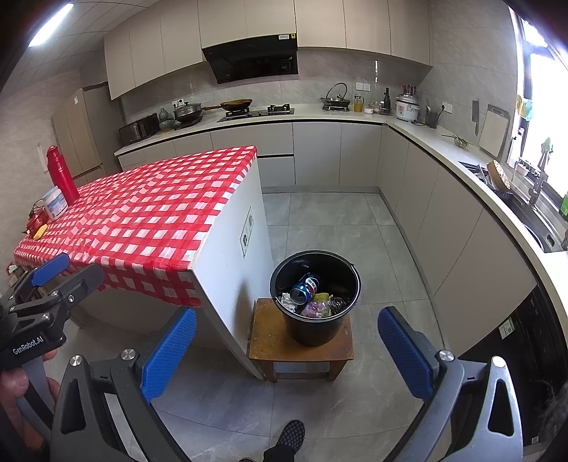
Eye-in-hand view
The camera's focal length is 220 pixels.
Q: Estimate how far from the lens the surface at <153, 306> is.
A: 77.2 cm
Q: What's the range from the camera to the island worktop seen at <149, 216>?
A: 51.6 cm
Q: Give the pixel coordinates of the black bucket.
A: <315, 296>
